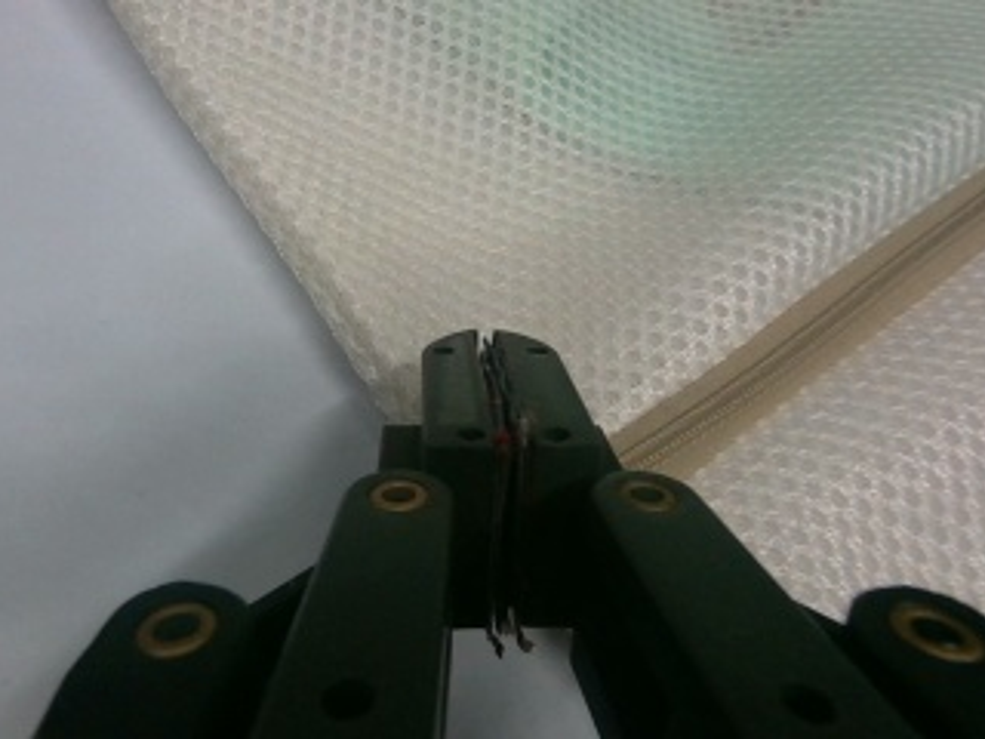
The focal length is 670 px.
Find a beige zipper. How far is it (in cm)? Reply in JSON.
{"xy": [697, 423], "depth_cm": 10.3}
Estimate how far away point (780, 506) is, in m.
0.10
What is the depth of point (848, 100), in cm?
15.1
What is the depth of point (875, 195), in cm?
13.1
